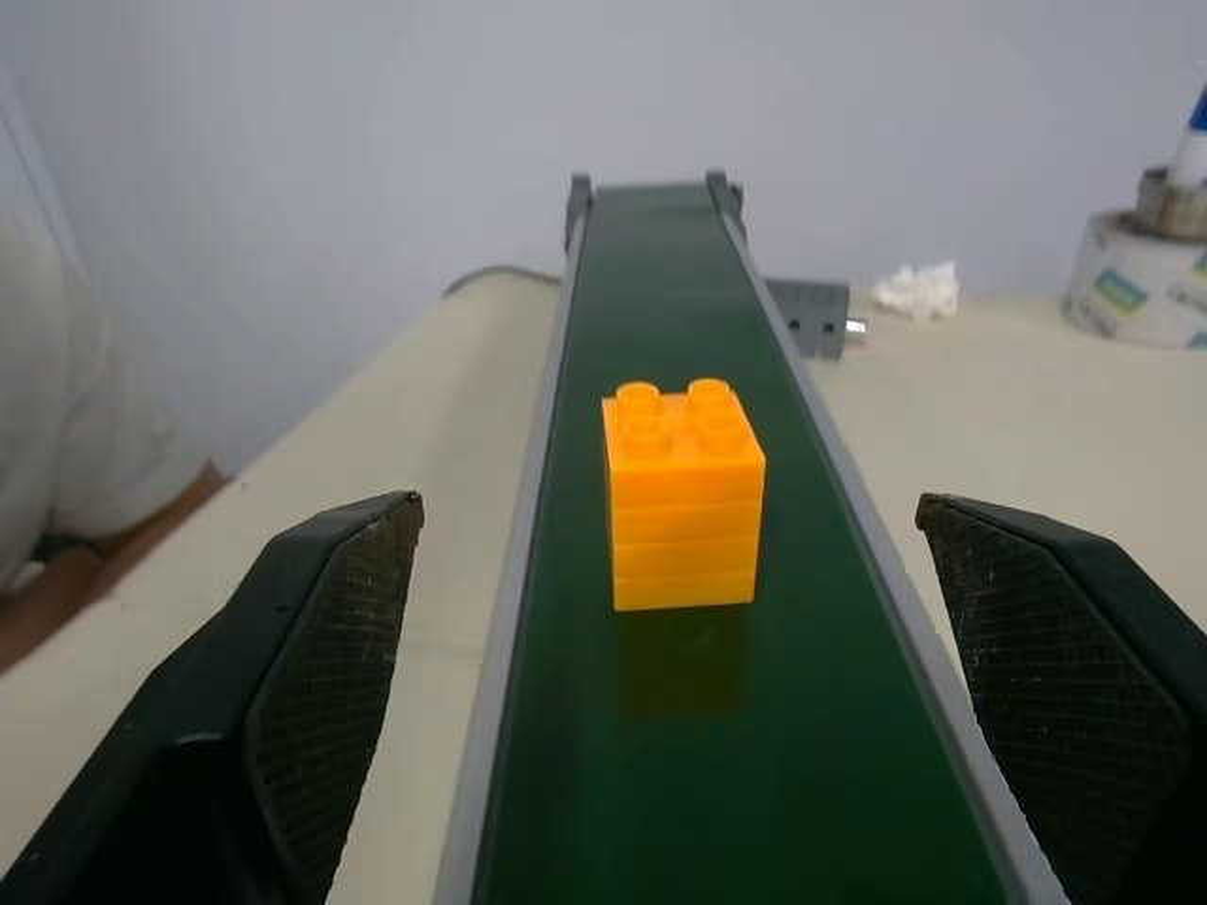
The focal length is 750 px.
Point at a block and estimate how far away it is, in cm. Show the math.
Location: (719, 589)
Endpoints: (613, 595), (752, 587)
Size in the image = sqrt((752 - 613)^2 + (595 - 587)^2) = 139 px
True size ≈ 2.6 cm
Depth = focal length * true size / size in the image = 750 * 2.6 / 139 = 14.0 cm
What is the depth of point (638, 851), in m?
0.104
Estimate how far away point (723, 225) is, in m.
0.402
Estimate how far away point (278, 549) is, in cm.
7.6
